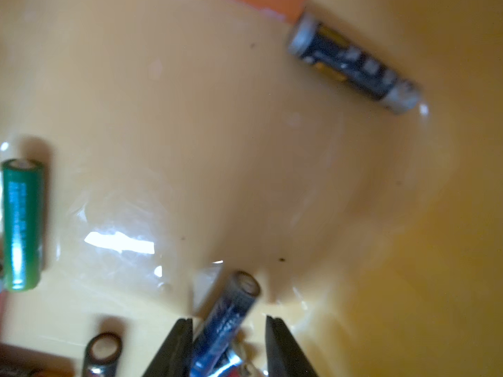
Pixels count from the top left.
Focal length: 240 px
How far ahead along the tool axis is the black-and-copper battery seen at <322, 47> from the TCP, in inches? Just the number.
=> 0.4
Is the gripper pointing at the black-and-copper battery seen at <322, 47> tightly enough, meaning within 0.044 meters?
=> no
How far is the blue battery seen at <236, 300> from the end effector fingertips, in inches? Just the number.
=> 0.7
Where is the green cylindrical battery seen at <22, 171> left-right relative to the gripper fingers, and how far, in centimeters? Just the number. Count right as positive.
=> -5.8
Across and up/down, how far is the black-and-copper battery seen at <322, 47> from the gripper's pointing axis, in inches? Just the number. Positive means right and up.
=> (1.0, 3.7)
